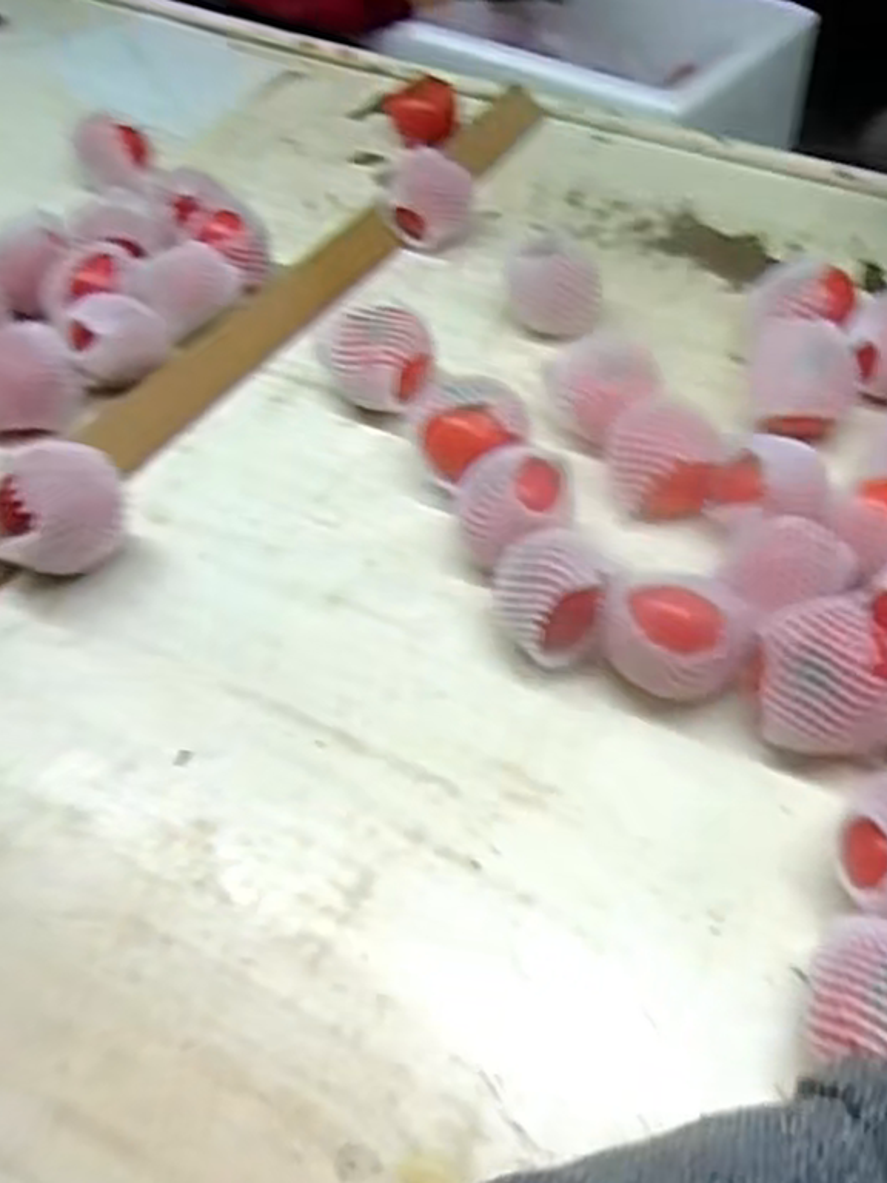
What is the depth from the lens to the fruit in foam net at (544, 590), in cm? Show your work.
Edge pixels: (551, 528), (551, 669)
True span across the line of sight: about 9.4 cm
Span in the image = 669 - 528 = 141 px
Focal length: about 1090 px
Distance = focal length * true span / span in the image = 1090 * 9.4 / 141 = 72.7 cm
